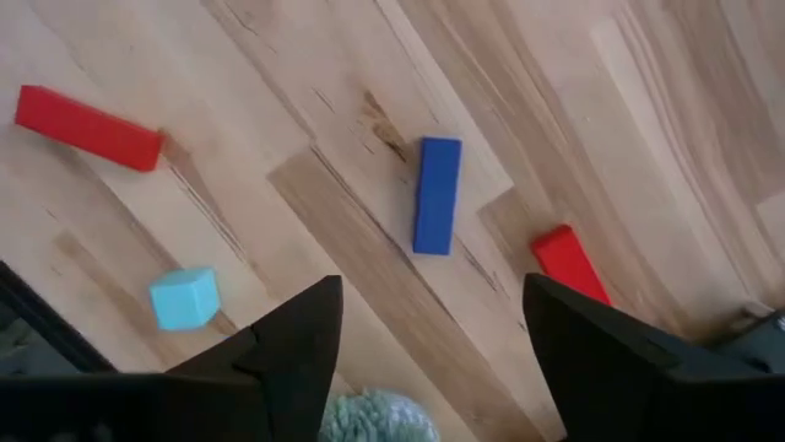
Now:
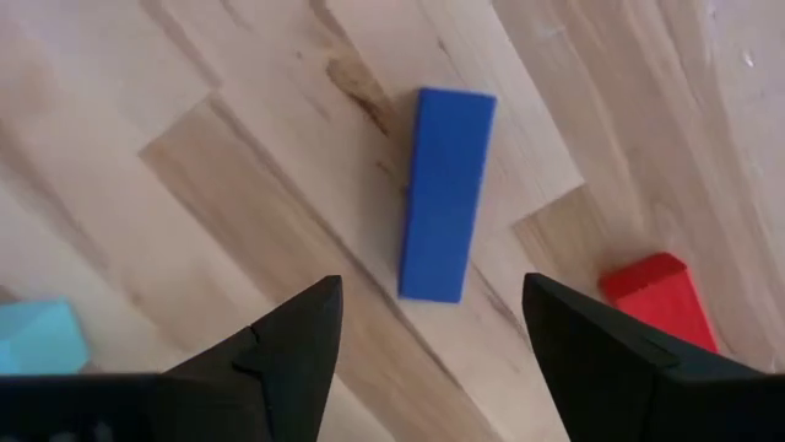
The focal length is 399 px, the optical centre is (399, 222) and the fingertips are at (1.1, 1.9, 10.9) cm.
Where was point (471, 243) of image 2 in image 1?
[453, 222]
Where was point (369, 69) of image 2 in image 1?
[396, 129]
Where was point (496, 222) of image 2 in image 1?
[466, 210]
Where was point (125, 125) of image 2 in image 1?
[260, 161]
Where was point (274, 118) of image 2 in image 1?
[344, 155]
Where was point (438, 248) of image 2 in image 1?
[435, 222]
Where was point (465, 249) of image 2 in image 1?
[450, 226]
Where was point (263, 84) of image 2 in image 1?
[339, 137]
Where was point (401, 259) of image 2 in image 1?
[415, 230]
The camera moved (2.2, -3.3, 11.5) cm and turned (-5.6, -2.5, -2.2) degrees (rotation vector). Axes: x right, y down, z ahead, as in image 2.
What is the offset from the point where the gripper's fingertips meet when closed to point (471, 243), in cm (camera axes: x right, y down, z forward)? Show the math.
Same point in image 1: (453, 222)
Lens distortion: small
Corrected for the turn = (453, 222) rotated by (5.6, 2.5, 2.2) degrees = (472, 185)
Disparity in y = 185 - 243 = -58 px
Pixels from centre = 185 - 222 = -37 px
Depth = (focal length · move down - pixels from centre · move ahead) / disparity = (399 · (-3.3) - (-37) · 11.5) / (-58) = (-1316.7 - (-425.5)) / (-58) = -891.2 / (-58) = 15.4 cm
Right of the camera = (x - centre x) · depth / focal length = (471 - 399) · 15.4 / 399 = 2.8 cm
Down from the camera = (y - centre y) · depth / focal length = (243 - 222) · 15.4 / 399 = 0.8 cm
Offset = (right, down, depth) - fingertips = (2.8, 0.8, 15.4) - (1.1, 1.9, 10.9) = (1.7, -1.1, 4.5) cm
Would the fingertips close on that exact spot? no
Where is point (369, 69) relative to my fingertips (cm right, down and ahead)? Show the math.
Same point in image 1: (396, 129)
Lens distortion: small
Corrected for the turn = (396, 129) rotated by (5.6, 2.5, 2.2) degrees = (418, 87)
Disparity in x = 418 - 369 = 49 px
Pixels from centre = 418 - 399 = 19 px
Depth = (focal length · move right - pixels from centre · move ahead) / disparity = (399 · 2.2 - 19 · 11.5) / 49 = (877.8 - 218.5) / 49 = 659.3 / 49 = 13.5 cm
Right of the camera = (x - centre x) · depth / focal length = (369 - 399) · 13.5 / 399 = -1.0 cm
Down from the camera = (y - centre y) · depth / focal length = (69 - 222) · 13.5 / 399 = -5.2 cm
Offset = (right, down, depth) - fingertips = (-1.0, -5.2, 13.5) - (1.1, 1.9, 10.9) = (-2.1, -7.1, 2.6) cm
Would the fingertips close on that exact spot? no
